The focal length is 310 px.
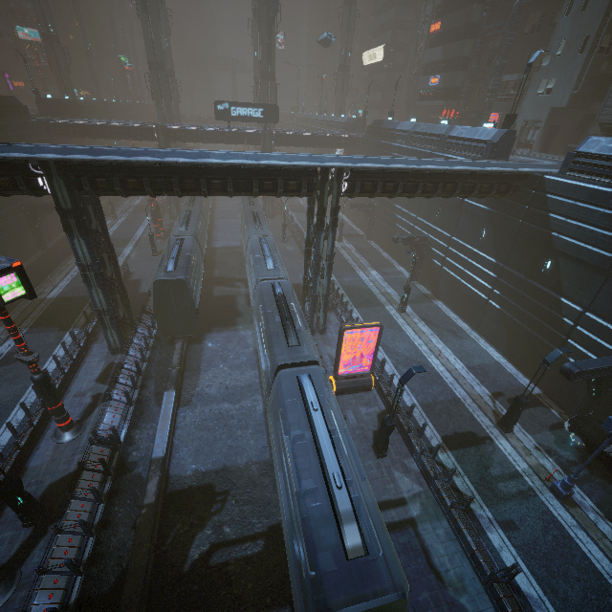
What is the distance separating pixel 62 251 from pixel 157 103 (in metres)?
26.7

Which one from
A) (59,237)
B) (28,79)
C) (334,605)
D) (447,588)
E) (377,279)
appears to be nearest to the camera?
(334,605)

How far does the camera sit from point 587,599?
36.4 ft

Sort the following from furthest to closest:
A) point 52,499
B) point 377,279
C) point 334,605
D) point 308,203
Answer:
point 377,279 > point 308,203 > point 52,499 > point 334,605

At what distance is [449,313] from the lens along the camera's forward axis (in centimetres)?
2720

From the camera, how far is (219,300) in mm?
28859

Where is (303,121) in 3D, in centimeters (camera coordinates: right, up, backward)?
(-59, 4549, -7562)

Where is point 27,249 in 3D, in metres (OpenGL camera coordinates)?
(-28.92, 5.90, -31.75)

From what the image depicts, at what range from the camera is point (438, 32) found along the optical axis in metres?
40.0

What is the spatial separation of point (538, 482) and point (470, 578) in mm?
6198

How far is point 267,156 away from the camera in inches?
685

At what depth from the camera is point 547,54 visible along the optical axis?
29.8 m

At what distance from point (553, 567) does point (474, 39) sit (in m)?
48.9

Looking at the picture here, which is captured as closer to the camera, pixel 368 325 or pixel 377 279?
pixel 368 325

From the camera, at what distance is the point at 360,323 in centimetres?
1650

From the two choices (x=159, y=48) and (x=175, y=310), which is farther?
(x=159, y=48)

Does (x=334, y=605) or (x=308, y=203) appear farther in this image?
(x=308, y=203)

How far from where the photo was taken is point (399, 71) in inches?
2297

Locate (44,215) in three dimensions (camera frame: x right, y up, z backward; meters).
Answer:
(-27.26, 9.42, -31.89)

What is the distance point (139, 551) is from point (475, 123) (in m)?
51.1

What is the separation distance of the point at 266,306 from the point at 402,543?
44.5 feet

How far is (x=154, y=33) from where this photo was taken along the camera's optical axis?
41.1 m

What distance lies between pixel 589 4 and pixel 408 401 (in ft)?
122
